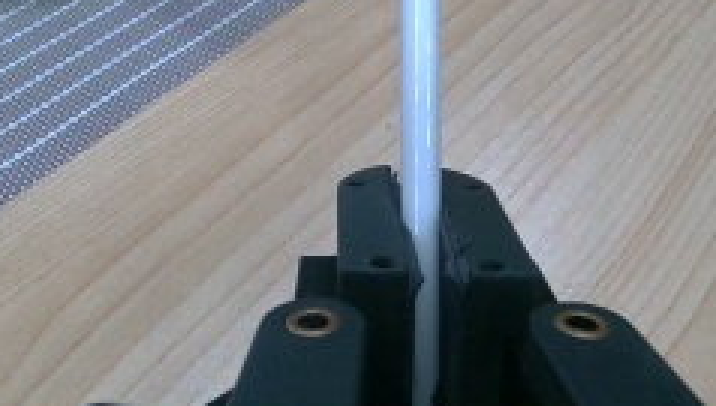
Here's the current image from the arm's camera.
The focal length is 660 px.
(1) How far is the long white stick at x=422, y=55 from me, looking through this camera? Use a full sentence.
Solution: The depth at the long white stick at x=422, y=55 is 0.092 metres.
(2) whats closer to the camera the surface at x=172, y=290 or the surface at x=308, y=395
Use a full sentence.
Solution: In the comparison between the surface at x=172, y=290 and the surface at x=308, y=395, the closer to the camera is the surface at x=308, y=395.
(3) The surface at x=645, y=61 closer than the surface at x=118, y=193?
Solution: no
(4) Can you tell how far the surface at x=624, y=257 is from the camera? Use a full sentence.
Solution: The picture puts the surface at x=624, y=257 at a depth of 0.170 metres.
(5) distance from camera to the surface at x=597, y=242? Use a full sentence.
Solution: The surface at x=597, y=242 has a depth from the camera of 0.173 metres.
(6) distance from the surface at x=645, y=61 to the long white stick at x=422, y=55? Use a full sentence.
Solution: Going straight from the surface at x=645, y=61 to the long white stick at x=422, y=55 covers 0.152 metres.
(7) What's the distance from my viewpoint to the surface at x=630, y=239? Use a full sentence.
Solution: As far as I can tell, the surface at x=630, y=239 is 0.173 metres from the camera.
